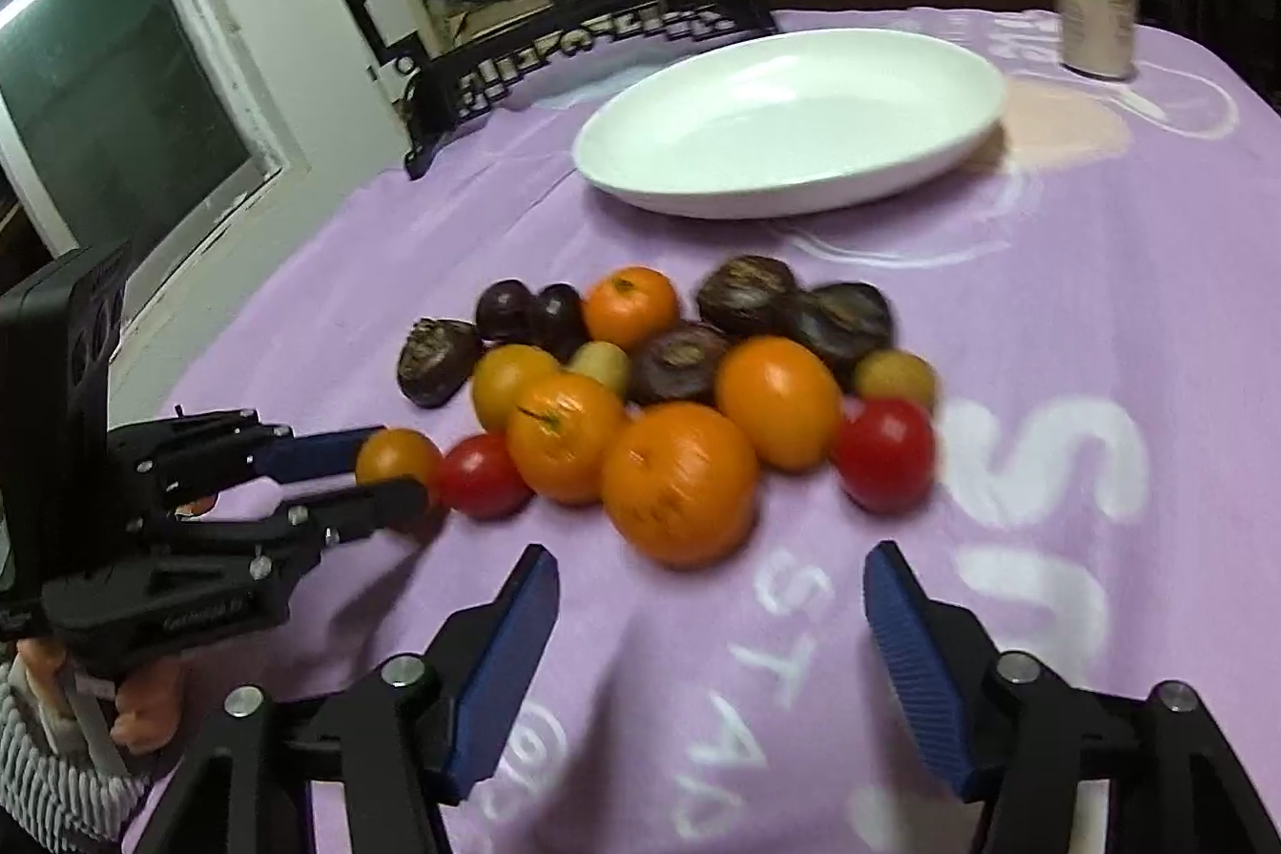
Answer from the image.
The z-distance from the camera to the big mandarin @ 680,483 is 5.8 in.
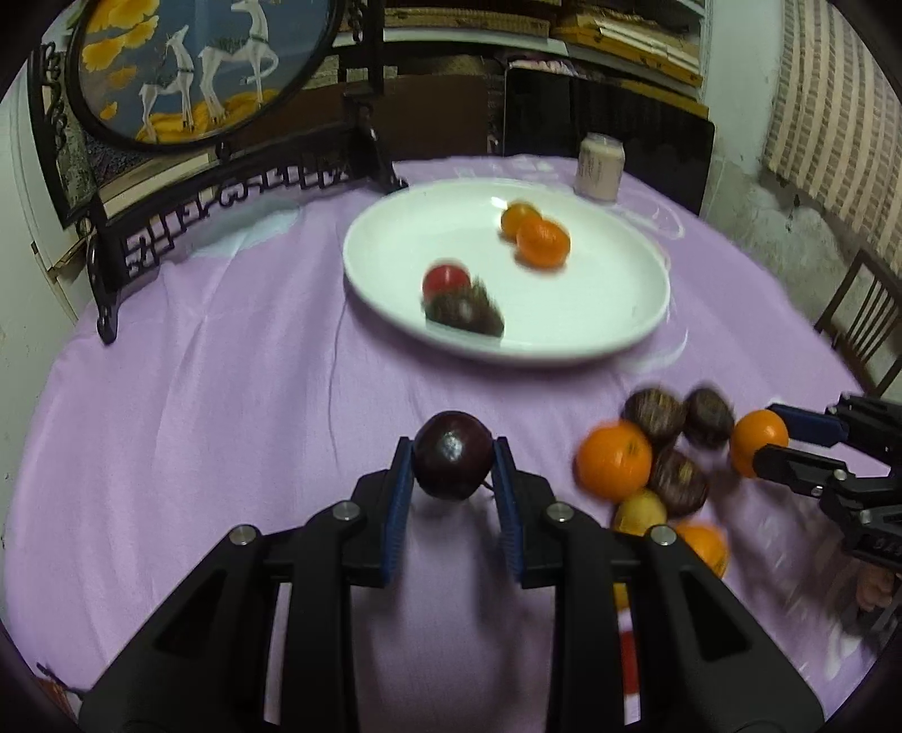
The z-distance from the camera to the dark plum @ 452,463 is 4.1 in.
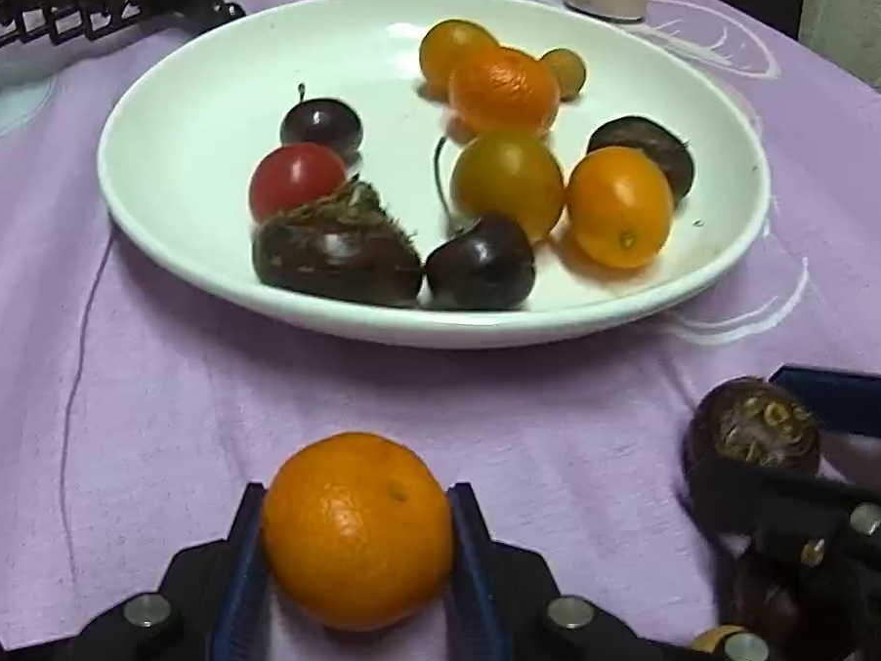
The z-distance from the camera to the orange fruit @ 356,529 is 3.8 in.
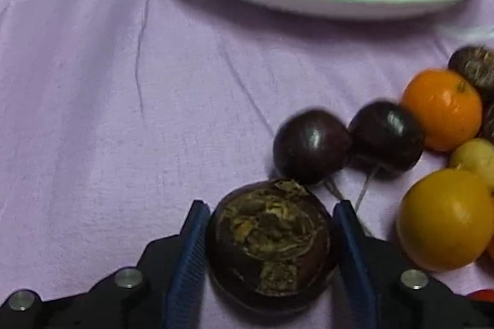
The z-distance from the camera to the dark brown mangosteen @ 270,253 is 3.9 in.
